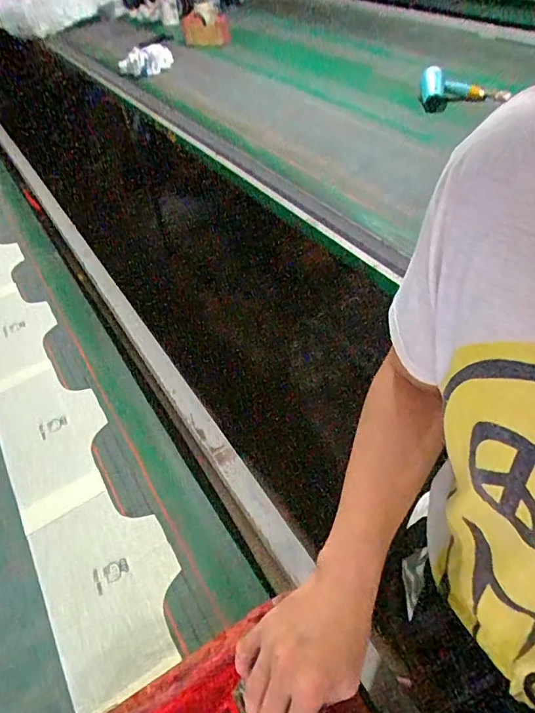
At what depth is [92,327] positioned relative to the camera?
35.75 inches

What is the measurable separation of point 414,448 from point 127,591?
0.373 meters

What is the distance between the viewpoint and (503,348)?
0.884 ft

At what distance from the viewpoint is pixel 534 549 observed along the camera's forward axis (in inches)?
12.14

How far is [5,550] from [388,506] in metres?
0.540

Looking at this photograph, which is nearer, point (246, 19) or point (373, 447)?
point (373, 447)

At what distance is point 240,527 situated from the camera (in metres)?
0.606

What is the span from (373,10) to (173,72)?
1034mm

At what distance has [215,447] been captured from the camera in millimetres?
680

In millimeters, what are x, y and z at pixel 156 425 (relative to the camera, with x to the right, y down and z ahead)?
(-174, 108, 739)

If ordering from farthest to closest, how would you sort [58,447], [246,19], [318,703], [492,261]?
[246,19]
[58,447]
[318,703]
[492,261]

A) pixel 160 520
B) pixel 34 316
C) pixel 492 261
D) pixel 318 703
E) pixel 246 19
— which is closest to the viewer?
pixel 492 261

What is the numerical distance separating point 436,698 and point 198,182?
4.286 ft

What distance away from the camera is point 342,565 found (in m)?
0.426

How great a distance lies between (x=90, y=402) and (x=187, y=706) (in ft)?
1.472

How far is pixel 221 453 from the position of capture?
0.676m

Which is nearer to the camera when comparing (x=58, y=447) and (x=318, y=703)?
(x=318, y=703)

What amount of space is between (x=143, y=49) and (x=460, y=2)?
141.6 cm

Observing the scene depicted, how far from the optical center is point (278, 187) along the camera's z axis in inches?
42.69

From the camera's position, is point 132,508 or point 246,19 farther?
point 246,19

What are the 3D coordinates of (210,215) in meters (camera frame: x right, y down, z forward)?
(-0.172, -0.424, 1.416)

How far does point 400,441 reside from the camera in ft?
1.530

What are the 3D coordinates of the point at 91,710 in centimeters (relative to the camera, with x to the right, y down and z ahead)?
(-17.9, 36.0, 48.1)
